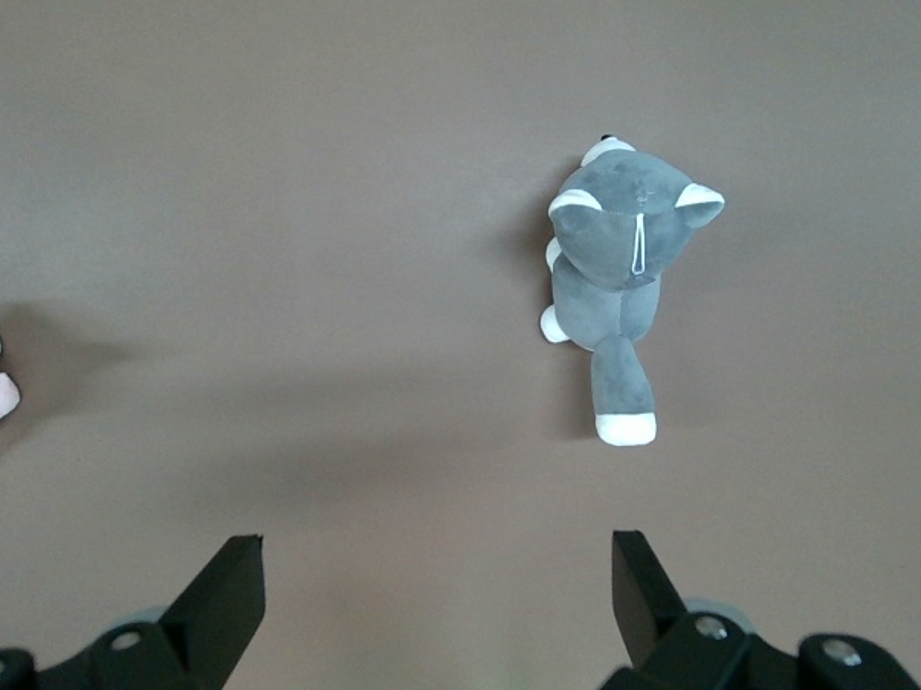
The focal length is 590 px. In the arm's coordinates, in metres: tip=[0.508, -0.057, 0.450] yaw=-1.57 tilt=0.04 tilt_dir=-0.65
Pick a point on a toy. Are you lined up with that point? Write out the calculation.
Toy: at (623, 216)
Spot straight below the gripper: (451, 348)
Error right in the picture ≈ 0.137 m
Error up in the picture ≈ 0.121 m
Picture right, in the arm's axes = (cos(yaw), sin(yaw)) = (cos(-1.57), sin(-1.57)) = (0.001, -1.000)
Picture up, in the arm's axes = (-sin(yaw), cos(yaw)) = (1.000, 0.001)
Move = error right * picture right + error up * picture up = 0.137 * (0.001, -1.000) + 0.121 * (1.000, 0.001) = (0.121, -0.137) m
New position = tip + move = (0.508, -0.057) + (0.121, -0.137) = (0.629, -0.194) m
Distance to move = sqrt(0.121^2 + (-0.137)^2) = 0.183 m
Lined up (within 0.02 m)? 0.183 >= 0.02, so no
